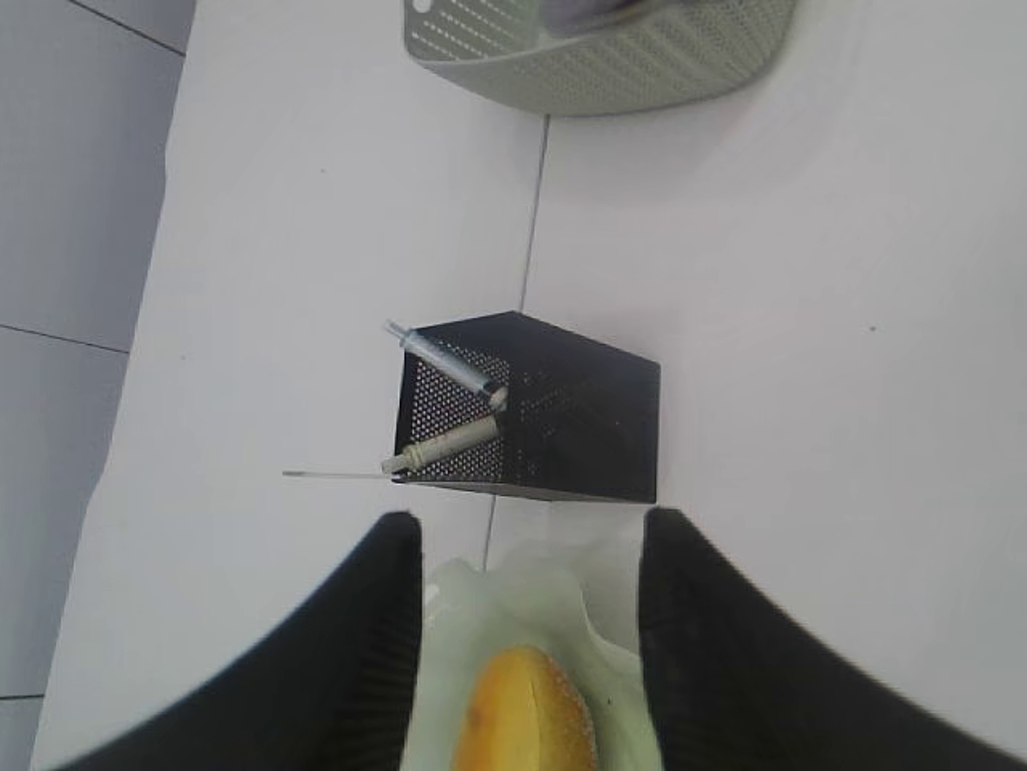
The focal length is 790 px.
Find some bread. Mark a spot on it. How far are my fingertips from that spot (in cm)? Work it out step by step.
Where the fingertips would meet: pixel (528, 566), depth ≈ 12.0 cm
Bread: pixel (522, 725), depth ≈ 34.0 cm
Forward = object depth − fingertip depth = 34.0 − 12.0 = 22.0 cm
Right of the fingertips ≈ 0.1 cm
Down from the fingertips ≈ 12.5 cm
Total distance = √(forward² + right² + down²) = √(22.0² + 0.1² + 12.5²) = 25.3 cm
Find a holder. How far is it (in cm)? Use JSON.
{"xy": [554, 424], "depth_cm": 33.1}
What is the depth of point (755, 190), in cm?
38.0
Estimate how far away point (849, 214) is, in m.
0.346
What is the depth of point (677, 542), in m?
0.104
